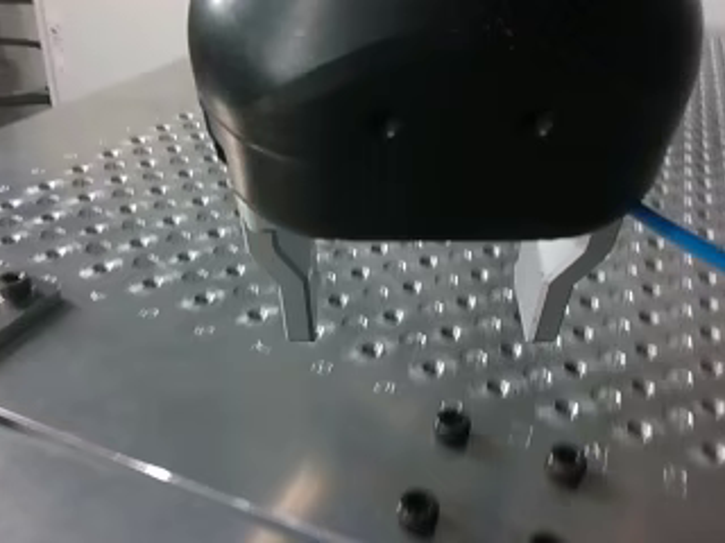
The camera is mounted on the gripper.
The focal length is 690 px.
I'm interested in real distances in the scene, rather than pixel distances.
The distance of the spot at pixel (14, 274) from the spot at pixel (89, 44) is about 153.6 cm.
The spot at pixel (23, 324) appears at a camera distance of 20.9 cm.
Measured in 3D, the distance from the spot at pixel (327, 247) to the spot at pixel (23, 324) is 10.7 cm.
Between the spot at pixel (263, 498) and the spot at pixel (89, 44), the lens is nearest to the spot at pixel (263, 498).
